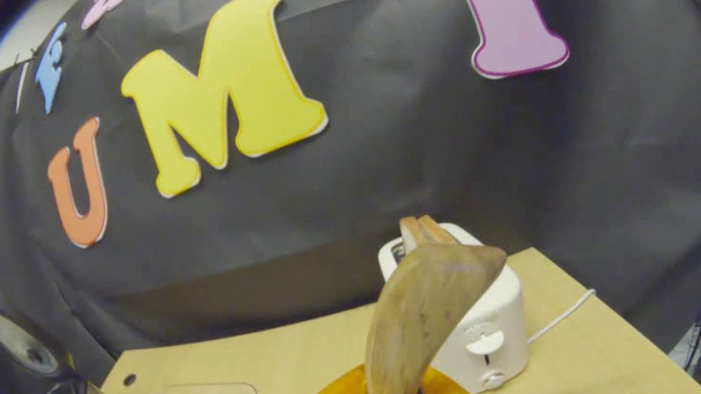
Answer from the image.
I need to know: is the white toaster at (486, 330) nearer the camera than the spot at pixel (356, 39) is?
Yes.

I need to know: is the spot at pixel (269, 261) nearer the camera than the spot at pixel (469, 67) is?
No.

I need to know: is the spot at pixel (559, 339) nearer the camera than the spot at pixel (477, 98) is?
Yes.

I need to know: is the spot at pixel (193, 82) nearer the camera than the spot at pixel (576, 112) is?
No.

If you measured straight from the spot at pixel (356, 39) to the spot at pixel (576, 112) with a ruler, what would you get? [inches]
13.2 in.

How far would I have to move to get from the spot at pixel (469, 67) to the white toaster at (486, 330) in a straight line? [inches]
14.2 in.

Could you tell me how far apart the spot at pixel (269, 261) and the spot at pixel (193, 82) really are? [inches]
14.5 in.

